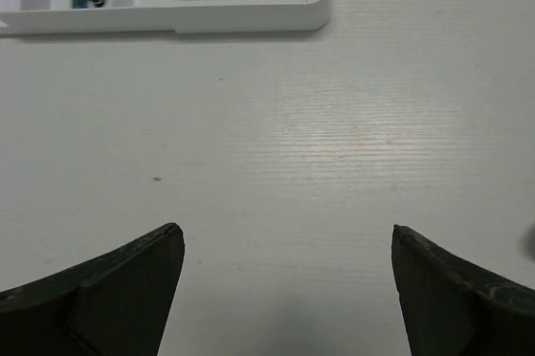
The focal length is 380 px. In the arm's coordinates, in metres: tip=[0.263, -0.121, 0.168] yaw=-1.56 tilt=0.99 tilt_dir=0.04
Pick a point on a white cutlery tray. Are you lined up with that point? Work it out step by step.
White cutlery tray: at (41, 12)
Where the gripper would land if it went straight down: (301, 232)
Gap right in the image ≈ -0.213 m
Gap up in the image ≈ 0.177 m
Image right, in the arm's axes = (cos(yaw), sin(yaw)) = (cos(-1.56), sin(-1.56)) = (0.011, -1.000)
Image up, in the arm's axes = (-sin(yaw), cos(yaw)) = (1.000, 0.011)
Move = gap right × image right + gap up × image up = -0.213 × (0.011, -1.000) + 0.177 × (1.000, 0.011) = (0.175, 0.215) m
Goal = tip + move = (0.263, -0.121) + (0.175, 0.215) = (0.438, 0.094) m
Length of the move = √(0.175² + 0.215²) = 0.277 m
Lined up (within 0.02 m)? 0.277 ≥ 0.02, so no
